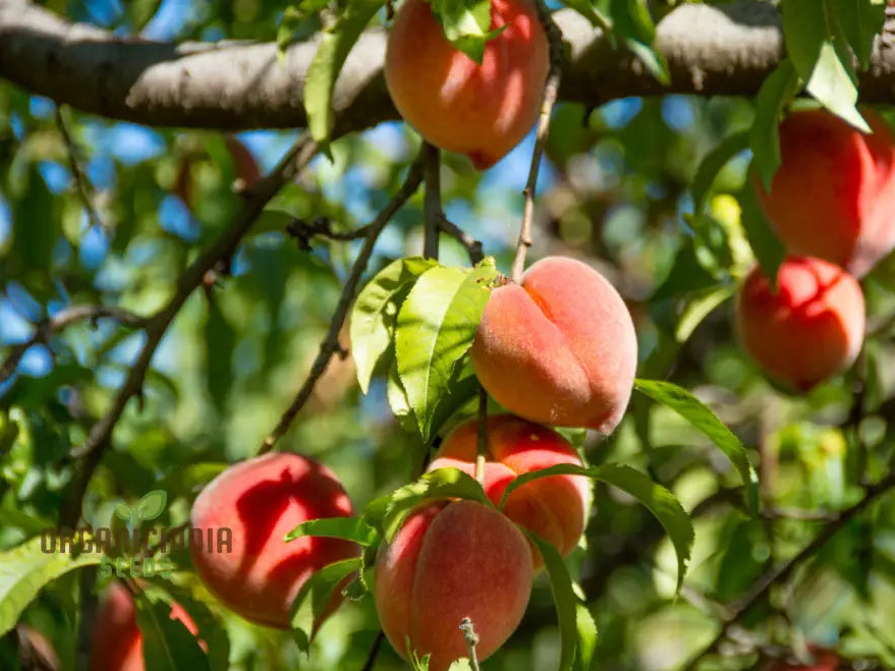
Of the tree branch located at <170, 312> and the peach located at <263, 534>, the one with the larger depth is the tree branch.
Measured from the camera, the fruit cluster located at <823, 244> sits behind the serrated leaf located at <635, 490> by 20.6cm.
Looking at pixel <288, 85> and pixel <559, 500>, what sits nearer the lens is pixel <559, 500>.
